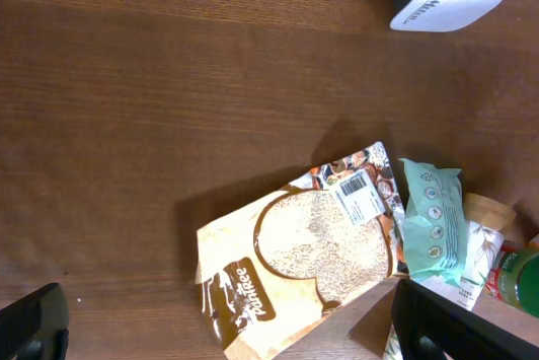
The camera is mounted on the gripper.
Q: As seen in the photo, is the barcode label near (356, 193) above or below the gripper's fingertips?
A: Above
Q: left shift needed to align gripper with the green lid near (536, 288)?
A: Nope
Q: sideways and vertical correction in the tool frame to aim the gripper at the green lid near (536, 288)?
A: Right: 28.1 cm and down: 14.7 cm
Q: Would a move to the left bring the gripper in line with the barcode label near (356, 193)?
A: Nope
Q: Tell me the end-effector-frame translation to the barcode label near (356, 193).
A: Right: 12.6 cm, down: 8.3 cm and forward: 22.4 cm
